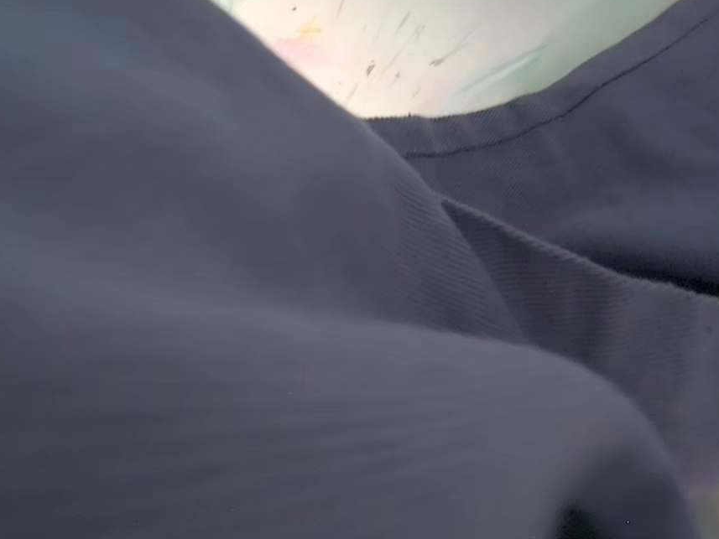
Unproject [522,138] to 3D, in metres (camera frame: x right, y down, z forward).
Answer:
(0.068, -0.051, 0.228)

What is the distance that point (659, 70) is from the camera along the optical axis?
20.7 centimetres

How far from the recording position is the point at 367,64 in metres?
0.30

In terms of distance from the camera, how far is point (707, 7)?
20.6 centimetres

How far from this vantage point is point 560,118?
22.1 centimetres

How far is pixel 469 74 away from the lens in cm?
26.3

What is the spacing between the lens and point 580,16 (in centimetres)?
23.9

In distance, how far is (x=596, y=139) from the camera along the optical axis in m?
0.21

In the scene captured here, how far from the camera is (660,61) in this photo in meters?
0.21

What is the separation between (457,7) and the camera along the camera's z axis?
0.28 meters
